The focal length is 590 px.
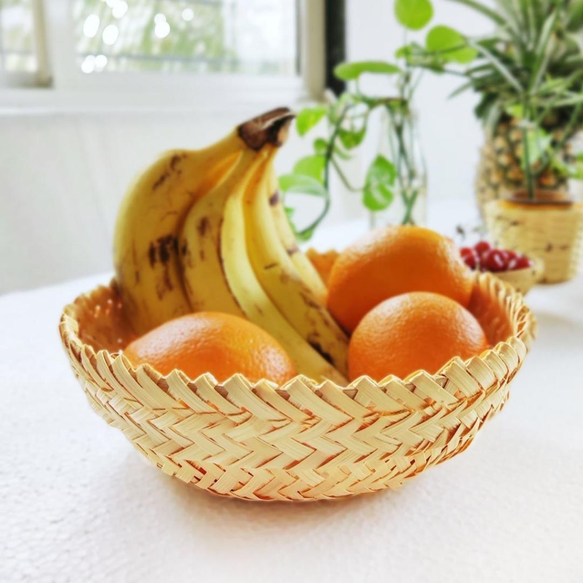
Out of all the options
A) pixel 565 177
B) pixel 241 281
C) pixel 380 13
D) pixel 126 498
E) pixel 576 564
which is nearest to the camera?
pixel 576 564

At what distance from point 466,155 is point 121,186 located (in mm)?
1061

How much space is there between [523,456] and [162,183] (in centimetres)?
35

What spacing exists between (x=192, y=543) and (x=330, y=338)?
227mm

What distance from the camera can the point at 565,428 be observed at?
0.43 meters

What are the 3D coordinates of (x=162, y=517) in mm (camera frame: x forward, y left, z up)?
(332, 72, -126)

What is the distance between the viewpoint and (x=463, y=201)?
1.61 metres

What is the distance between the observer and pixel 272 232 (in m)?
0.56

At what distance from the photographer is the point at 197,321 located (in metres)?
0.37

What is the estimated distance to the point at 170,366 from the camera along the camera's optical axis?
347 millimetres

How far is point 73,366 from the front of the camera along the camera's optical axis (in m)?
0.34

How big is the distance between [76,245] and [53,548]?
0.81 metres

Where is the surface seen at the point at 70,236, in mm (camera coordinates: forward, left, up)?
(1043, 387, 96)

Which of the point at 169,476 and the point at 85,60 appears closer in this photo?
the point at 169,476

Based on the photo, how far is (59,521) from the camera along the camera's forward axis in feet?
1.09

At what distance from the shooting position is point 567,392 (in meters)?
0.49

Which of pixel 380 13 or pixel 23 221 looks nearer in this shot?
pixel 23 221

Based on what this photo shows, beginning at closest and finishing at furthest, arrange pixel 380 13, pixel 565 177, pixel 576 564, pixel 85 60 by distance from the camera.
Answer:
pixel 576 564 → pixel 565 177 → pixel 85 60 → pixel 380 13

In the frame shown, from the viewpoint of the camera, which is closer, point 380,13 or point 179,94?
point 179,94

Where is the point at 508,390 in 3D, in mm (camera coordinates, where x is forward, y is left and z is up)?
(336, -123, -56)

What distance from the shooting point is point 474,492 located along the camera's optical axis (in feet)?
1.16

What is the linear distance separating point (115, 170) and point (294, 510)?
2.98 feet

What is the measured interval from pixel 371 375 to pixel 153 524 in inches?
6.4
